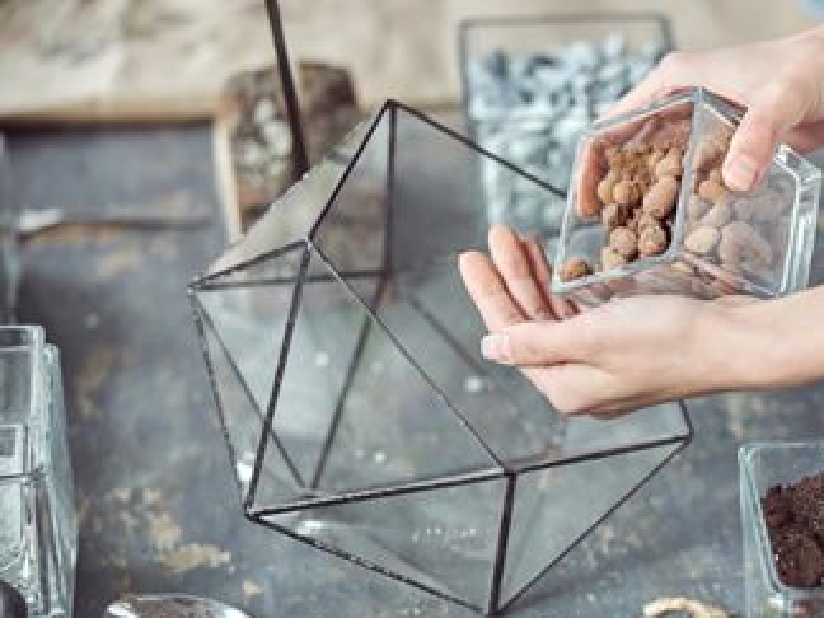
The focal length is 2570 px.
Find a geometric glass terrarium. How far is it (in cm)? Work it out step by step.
Position in the image: (400, 377)
Opposite edges: (288, 194), (527, 586)
Apparent size = √((527 - 288)² + (586 - 194)²) = 459 px
True size ≈ 21.0 cm
Distance = focal length × true size / apparent size = 2570 × 21.0 / 459 = 117.6 cm
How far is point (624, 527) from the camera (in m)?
1.122
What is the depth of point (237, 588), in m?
1.080
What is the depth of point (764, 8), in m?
1.627
